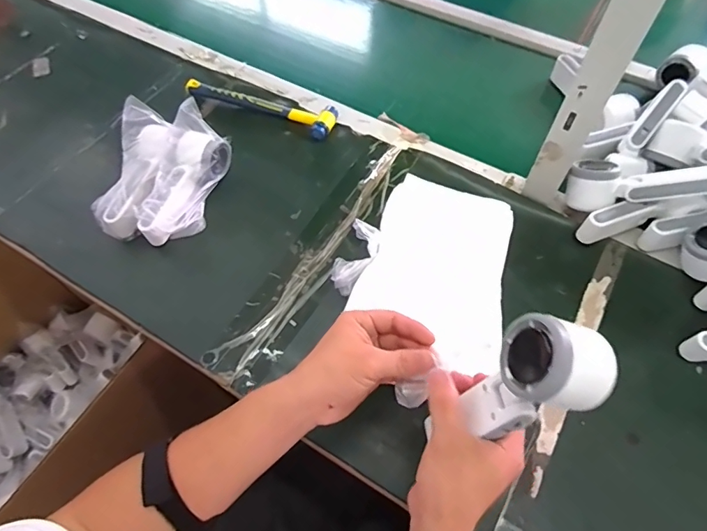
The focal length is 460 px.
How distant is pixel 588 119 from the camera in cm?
49.5

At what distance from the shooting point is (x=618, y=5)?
0.395m

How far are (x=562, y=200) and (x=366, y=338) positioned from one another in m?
0.378

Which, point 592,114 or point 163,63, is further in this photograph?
point 163,63

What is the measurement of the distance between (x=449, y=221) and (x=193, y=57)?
0.554 m

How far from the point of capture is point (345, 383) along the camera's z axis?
1.235 ft

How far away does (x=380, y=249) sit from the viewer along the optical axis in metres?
0.534

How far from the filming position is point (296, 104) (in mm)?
723

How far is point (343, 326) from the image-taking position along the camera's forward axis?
403 mm

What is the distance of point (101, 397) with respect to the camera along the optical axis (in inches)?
25.06

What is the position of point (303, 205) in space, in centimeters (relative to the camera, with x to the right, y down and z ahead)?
(-6.8, -8.2, 63.0)

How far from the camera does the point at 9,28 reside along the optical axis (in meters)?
0.832

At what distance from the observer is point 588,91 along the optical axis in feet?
1.543

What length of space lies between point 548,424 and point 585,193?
0.295 metres

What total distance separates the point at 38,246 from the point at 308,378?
1.460 feet

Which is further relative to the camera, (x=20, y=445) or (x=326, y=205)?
(x=20, y=445)

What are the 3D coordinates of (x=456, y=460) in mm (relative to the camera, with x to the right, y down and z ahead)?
(76, 144, 342)

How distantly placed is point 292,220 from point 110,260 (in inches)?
9.31

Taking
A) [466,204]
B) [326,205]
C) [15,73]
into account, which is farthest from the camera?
[15,73]

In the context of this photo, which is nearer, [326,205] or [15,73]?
[326,205]

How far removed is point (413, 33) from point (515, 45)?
0.719 ft

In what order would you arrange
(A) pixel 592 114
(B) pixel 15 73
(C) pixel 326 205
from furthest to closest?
(B) pixel 15 73
(C) pixel 326 205
(A) pixel 592 114

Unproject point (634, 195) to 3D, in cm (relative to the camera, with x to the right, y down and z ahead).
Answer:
(34.1, -8.5, 55.8)
